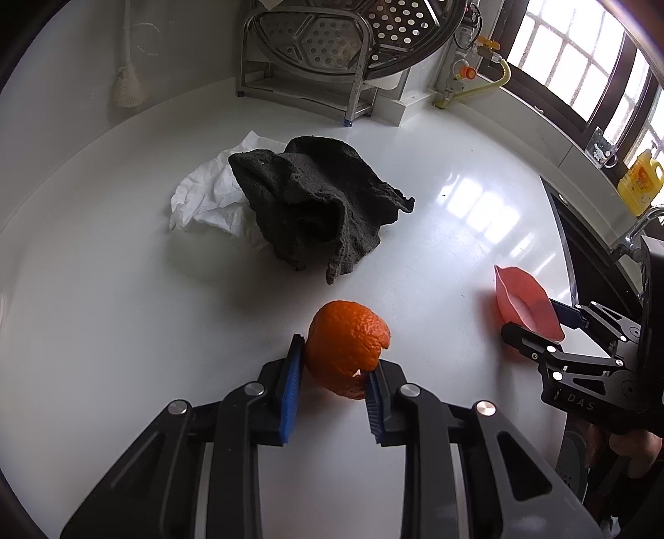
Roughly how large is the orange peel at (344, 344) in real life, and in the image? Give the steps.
Real size ≈ 4.0 cm
Edges: (323, 387), (364, 306)
Size in the image = √((364 − 323)² + (387 − 306)²) = 91 px
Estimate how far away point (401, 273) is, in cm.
18.0
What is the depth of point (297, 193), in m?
0.120
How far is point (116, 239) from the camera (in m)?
0.151
